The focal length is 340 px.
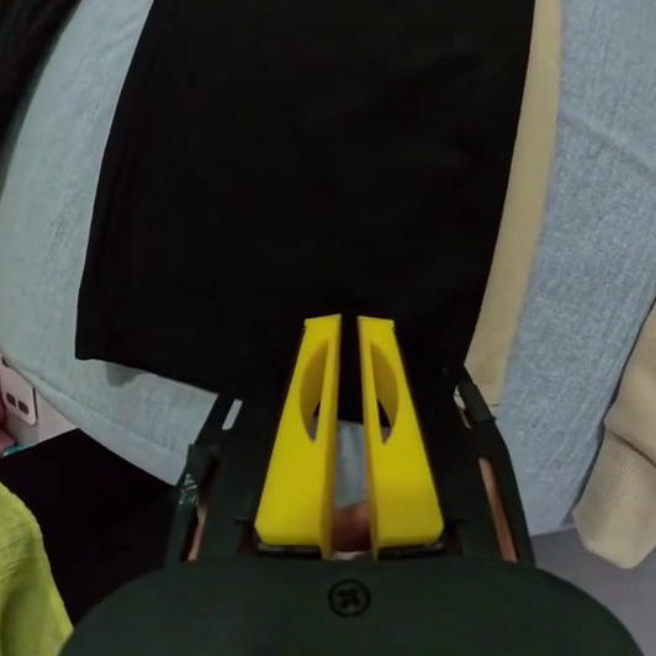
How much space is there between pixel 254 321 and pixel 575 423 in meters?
0.166

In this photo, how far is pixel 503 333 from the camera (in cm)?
13.5

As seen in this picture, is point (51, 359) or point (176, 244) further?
point (51, 359)

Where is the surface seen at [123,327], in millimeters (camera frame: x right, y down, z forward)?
(-106, -1, 161)

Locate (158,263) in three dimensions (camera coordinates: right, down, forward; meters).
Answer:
(-0.082, -0.031, 0.154)

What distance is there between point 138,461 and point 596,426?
0.851ft

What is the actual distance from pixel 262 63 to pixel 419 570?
0.189 meters

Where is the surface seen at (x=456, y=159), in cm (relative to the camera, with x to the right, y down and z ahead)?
(5.3, -7.1, 12.8)

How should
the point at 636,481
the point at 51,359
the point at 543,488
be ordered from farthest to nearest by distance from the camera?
the point at 51,359, the point at 543,488, the point at 636,481

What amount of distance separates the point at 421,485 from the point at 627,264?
15.1 cm

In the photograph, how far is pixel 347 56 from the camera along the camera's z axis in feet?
0.412

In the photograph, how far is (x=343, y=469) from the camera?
0.160 m

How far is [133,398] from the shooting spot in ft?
0.569

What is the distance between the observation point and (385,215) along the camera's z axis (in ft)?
0.447

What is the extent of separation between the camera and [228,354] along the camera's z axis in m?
0.158

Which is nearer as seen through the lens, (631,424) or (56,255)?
(631,424)

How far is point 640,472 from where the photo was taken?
108 millimetres

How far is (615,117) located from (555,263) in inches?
3.44

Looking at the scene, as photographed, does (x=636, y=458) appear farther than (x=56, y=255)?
No

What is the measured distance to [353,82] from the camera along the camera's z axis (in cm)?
12.8

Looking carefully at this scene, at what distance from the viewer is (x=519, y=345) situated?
0.138 m

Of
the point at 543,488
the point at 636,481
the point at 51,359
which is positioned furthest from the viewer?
the point at 51,359

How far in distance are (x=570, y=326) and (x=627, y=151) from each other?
95 mm
